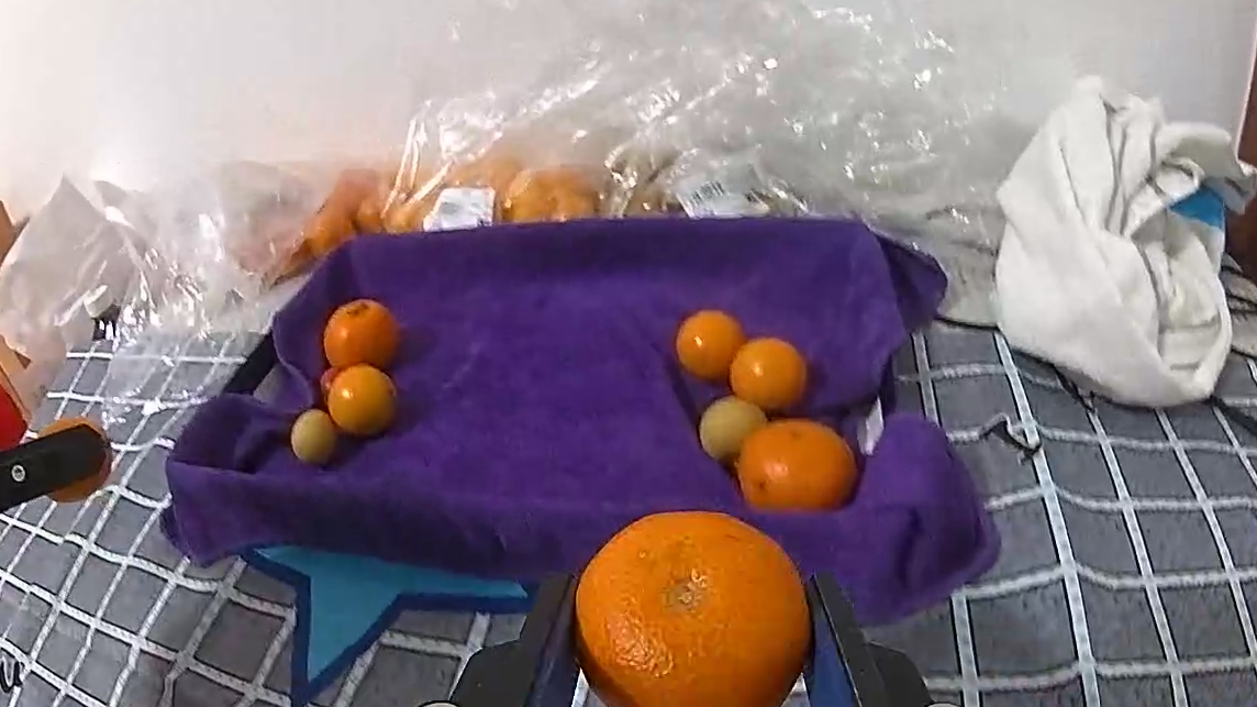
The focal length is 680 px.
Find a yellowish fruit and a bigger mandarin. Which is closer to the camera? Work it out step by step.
Yellowish fruit: at (723, 428), depth ≈ 26.5 cm
Bigger mandarin: at (692, 621), depth ≈ 9.9 cm
Comparison: 9.9 < 26.5
Closer to the camera: bigger mandarin
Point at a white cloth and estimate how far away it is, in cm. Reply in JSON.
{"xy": [1108, 284], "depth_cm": 25.4}
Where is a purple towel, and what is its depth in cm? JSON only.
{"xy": [546, 408], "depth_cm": 31.1}
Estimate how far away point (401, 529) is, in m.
0.238
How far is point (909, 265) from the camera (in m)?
0.346
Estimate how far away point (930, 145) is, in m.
0.403
